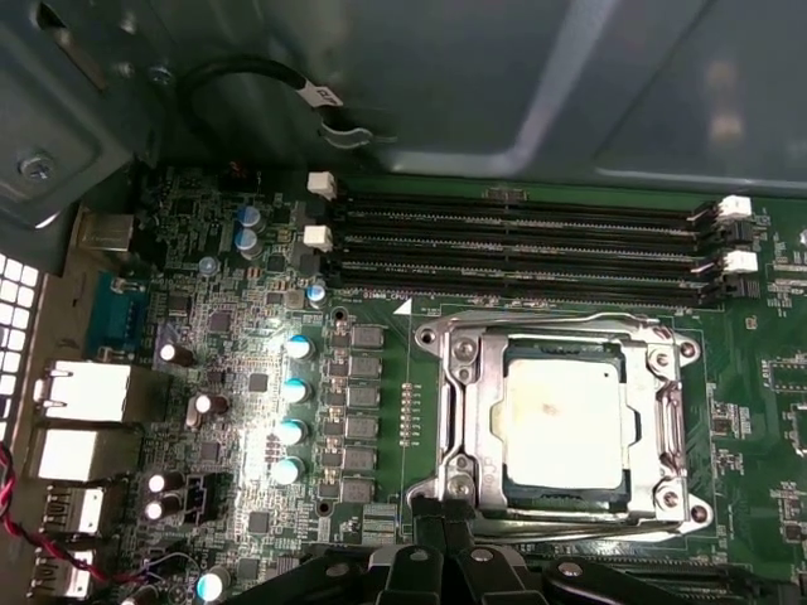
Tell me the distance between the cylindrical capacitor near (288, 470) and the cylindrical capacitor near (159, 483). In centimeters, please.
4 centimeters
